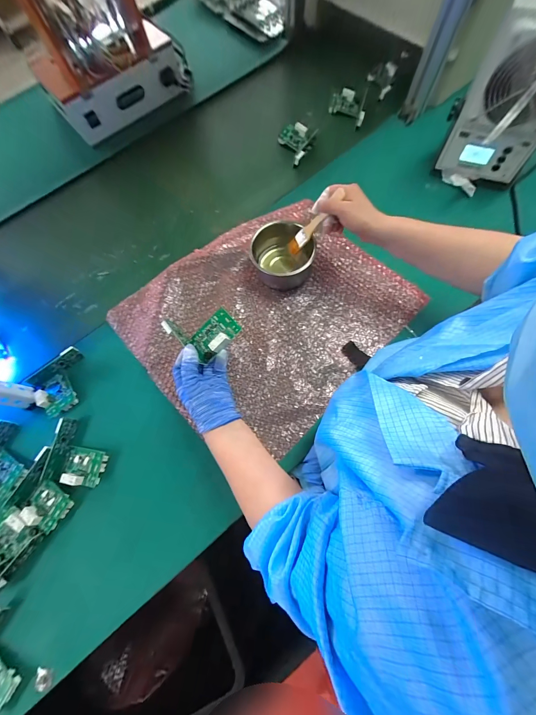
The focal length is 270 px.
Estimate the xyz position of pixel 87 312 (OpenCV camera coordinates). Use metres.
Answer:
(-0.378, -0.095, 0.578)

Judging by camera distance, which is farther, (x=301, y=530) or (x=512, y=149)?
(x=512, y=149)

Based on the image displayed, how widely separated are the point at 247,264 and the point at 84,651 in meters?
0.667

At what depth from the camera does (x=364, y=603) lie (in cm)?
16.7

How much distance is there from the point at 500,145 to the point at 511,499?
65.5 centimetres

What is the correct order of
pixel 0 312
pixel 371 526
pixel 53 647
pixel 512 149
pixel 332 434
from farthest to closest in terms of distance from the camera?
pixel 0 312 → pixel 512 149 → pixel 53 647 → pixel 332 434 → pixel 371 526

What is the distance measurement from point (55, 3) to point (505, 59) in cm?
87.4

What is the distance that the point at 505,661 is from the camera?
113mm

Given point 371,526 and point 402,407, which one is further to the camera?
point 402,407

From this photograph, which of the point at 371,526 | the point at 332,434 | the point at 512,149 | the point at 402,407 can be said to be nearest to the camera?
the point at 371,526

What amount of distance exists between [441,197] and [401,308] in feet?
0.925

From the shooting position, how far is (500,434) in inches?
6.98

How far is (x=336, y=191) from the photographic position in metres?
0.426

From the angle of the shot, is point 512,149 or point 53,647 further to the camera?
point 512,149

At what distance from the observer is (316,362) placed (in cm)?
50.0

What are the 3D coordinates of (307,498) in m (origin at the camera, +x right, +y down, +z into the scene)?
(0.047, 0.166, 0.324)

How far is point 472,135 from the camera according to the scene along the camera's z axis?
0.505 m

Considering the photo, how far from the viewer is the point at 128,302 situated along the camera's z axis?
0.559 m

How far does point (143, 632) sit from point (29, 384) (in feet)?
2.258

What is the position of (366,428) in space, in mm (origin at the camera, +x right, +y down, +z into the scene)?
(92, 65, 254)

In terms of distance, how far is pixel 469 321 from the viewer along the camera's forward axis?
27.5 centimetres

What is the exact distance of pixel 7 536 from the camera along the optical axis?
0.432 meters

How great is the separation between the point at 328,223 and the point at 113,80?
650mm
